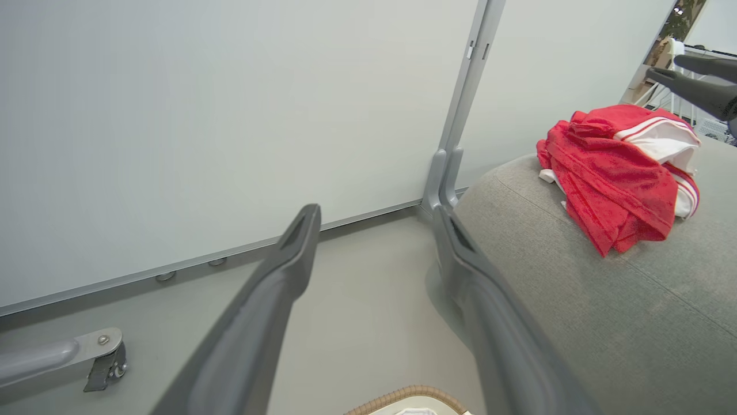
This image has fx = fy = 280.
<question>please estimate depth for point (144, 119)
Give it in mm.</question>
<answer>383 millimeters.</answer>
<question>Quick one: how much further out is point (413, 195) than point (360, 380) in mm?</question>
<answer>328 millimeters.</answer>
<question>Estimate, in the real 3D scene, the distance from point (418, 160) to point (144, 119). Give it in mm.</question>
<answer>573 millimeters.</answer>
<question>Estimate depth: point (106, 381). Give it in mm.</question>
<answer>384 millimeters.</answer>
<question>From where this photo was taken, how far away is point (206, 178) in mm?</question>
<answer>476 millimeters.</answer>
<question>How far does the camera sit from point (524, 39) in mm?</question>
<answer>689 millimeters.</answer>
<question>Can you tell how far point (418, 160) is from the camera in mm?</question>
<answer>737 millimeters.</answer>
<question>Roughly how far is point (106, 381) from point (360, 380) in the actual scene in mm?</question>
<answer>390 millimeters.</answer>
